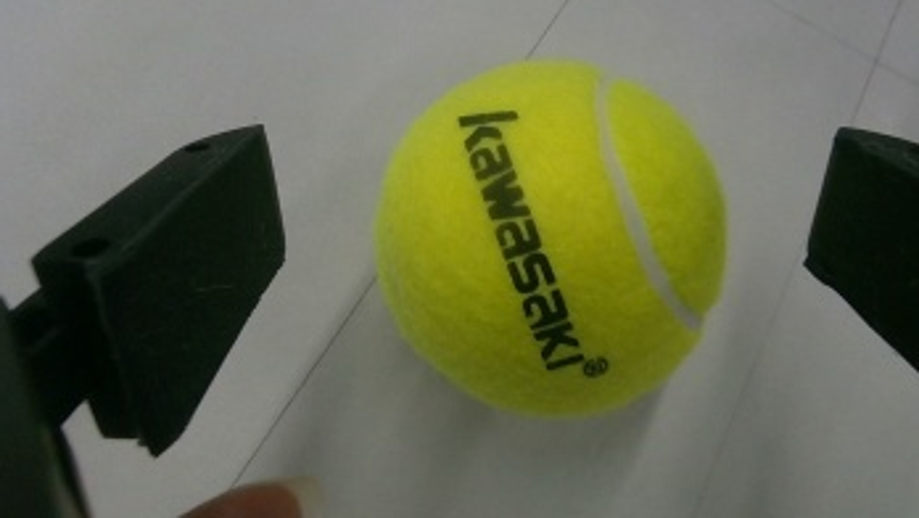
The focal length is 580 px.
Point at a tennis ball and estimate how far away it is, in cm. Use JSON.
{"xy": [550, 239], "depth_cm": 8.1}
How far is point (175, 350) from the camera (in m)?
0.07
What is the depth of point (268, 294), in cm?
13.4
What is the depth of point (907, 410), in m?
0.14
